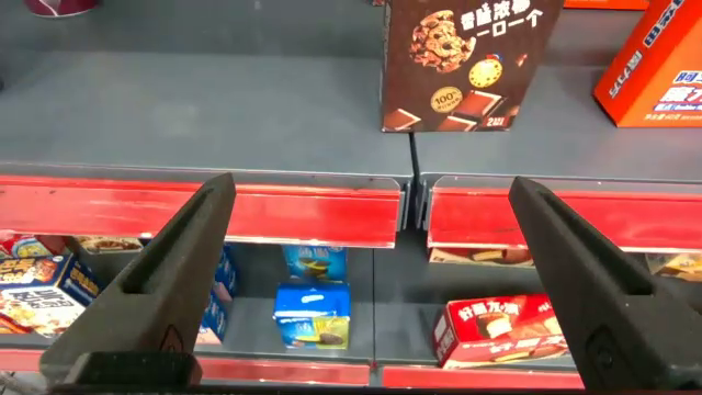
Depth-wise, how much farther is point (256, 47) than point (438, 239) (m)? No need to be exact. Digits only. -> 0.09
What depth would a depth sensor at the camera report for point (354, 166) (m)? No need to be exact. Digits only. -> 0.23
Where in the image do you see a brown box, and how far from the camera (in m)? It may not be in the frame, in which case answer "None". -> (466, 66), 0.21 metres
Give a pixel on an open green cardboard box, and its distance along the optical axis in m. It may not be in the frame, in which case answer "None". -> None
